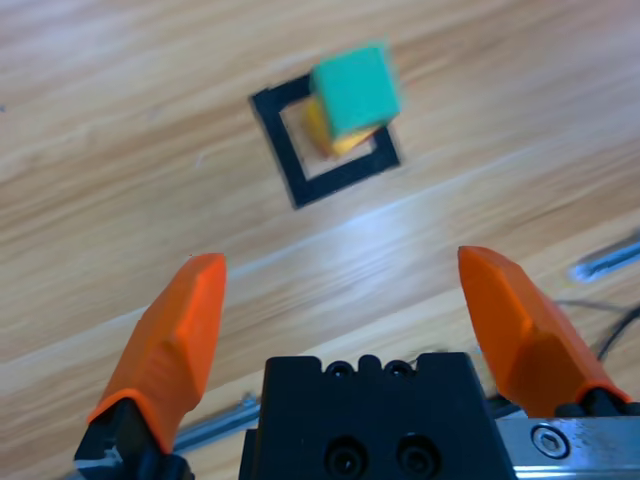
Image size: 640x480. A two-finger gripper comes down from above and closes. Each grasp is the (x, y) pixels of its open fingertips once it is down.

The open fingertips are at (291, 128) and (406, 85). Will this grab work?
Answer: Yes

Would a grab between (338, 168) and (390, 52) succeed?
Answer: Yes

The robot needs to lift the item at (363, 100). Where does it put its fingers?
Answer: [[343, 41], [363, 163]]

